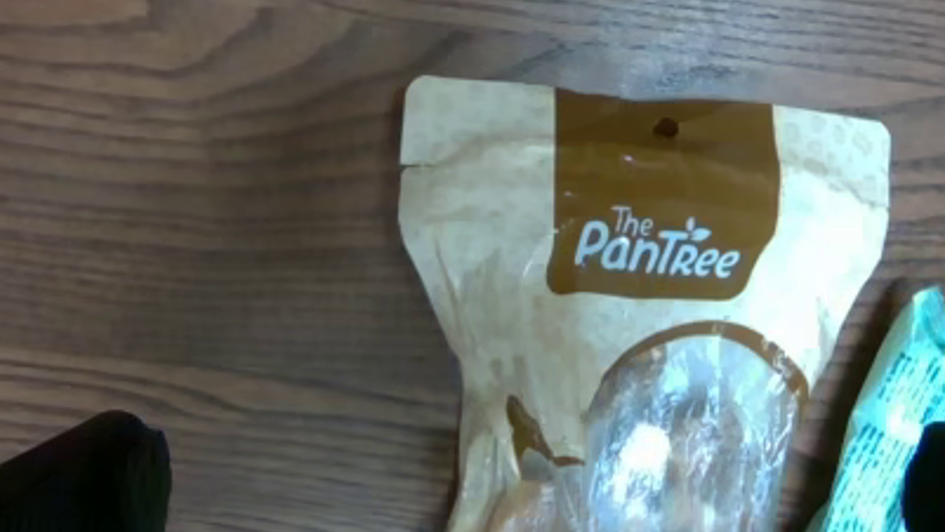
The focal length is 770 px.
Query: Tool tip moves 8 centimetres along its heading. Still short of the teal packet at (939,380) afterwards? Answer in JSON.
Result: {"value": true}
Query: Compute the lateral displacement of the teal packet at (939,380) from the center of the fingertips. Use cm. Answer in JSON. Use signs: + is right.
Result: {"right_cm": 12.6}
Query: How far is the tan packet at (646,236) from where the picture was taken? Use cm. Answer in JSON.
Result: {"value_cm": 21.8}
